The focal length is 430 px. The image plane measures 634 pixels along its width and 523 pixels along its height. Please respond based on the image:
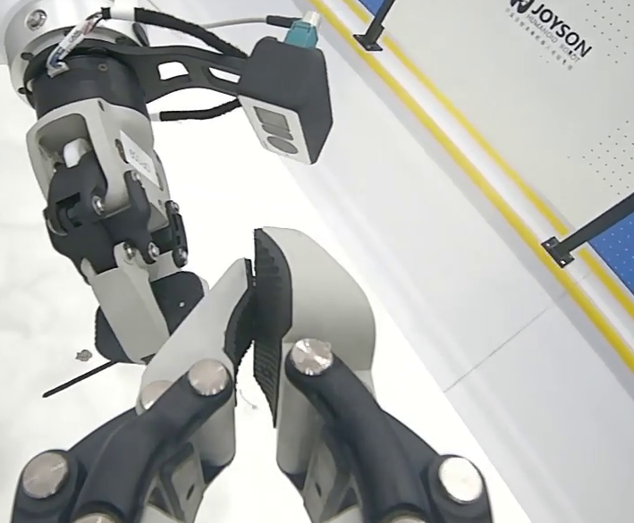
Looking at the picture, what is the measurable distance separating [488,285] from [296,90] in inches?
59.95

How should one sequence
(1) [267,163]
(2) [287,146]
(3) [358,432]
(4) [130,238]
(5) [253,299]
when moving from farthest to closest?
1. (1) [267,163]
2. (2) [287,146]
3. (4) [130,238]
4. (5) [253,299]
5. (3) [358,432]

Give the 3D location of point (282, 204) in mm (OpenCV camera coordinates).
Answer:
(-50, -70, 577)

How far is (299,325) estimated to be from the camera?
0.09m

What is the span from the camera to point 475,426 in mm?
1270

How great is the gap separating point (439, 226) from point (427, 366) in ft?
1.80

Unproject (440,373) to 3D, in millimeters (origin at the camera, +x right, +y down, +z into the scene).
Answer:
(343, 329, 1309)

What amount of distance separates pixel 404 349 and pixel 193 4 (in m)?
1.73

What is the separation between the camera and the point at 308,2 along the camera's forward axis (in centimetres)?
208.8

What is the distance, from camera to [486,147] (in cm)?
193.8

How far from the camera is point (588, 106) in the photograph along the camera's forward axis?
1.61 meters

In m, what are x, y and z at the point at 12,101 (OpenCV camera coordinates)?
(-0.368, -0.189, 0.470)

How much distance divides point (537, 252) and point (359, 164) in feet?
2.65

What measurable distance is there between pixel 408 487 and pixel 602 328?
199.5 cm

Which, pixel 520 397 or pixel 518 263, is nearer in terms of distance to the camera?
pixel 520 397

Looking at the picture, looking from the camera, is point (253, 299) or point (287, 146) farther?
point (287, 146)

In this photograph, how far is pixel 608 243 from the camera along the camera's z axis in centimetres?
177.7

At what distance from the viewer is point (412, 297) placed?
55.21 inches

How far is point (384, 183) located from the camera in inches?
63.56

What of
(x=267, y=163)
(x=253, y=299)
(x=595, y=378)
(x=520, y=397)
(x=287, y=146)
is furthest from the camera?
(x=595, y=378)

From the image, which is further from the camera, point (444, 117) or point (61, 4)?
point (444, 117)

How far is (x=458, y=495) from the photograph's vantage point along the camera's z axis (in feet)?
0.23

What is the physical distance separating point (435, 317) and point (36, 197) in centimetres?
119.4
